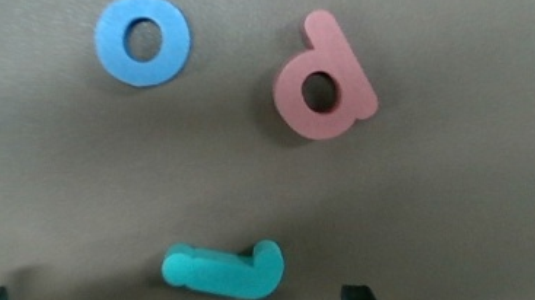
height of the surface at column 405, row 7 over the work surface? 0.0 centimeters
